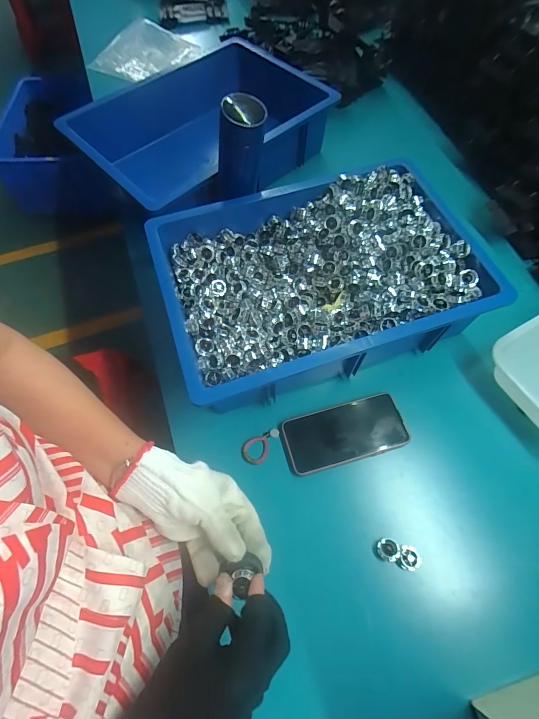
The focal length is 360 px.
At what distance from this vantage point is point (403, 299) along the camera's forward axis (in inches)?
20.56

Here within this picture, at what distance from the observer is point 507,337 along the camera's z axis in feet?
1.787

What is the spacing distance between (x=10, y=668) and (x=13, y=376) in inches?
8.56

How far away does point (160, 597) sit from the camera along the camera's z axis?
31.9 centimetres

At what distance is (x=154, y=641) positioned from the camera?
302 mm

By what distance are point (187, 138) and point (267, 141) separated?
304 mm

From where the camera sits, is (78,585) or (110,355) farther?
(110,355)

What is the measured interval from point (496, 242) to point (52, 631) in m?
0.842

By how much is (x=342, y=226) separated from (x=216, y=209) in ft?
0.676

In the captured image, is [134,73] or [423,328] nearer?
[423,328]

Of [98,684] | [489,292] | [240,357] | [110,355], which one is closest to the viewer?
[98,684]

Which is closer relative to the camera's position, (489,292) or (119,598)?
(119,598)

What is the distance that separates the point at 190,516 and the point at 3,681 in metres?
0.156

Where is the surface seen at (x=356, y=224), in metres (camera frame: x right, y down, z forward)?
(0.138, -0.213, 0.568)

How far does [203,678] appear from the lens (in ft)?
0.840

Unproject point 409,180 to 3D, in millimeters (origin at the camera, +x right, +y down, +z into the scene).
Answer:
(241, -308, 620)

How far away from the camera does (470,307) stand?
1.644 ft

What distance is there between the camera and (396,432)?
1.692 ft

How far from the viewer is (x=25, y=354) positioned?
33.8cm

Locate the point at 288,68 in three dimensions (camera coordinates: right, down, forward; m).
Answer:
(0.044, -0.680, 0.842)

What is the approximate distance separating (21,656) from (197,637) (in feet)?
0.418

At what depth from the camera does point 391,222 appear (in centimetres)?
56.8

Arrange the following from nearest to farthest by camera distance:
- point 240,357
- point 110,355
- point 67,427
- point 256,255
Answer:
point 67,427, point 240,357, point 256,255, point 110,355
